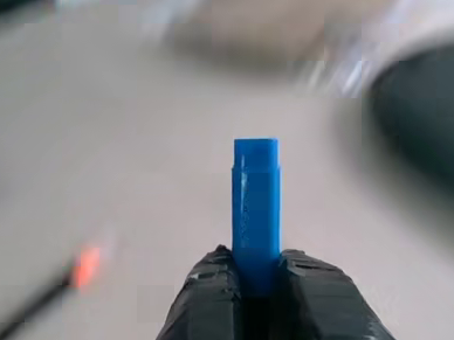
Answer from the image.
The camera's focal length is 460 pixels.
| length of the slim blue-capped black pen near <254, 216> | 3cm |
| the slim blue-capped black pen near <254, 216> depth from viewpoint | 9cm |
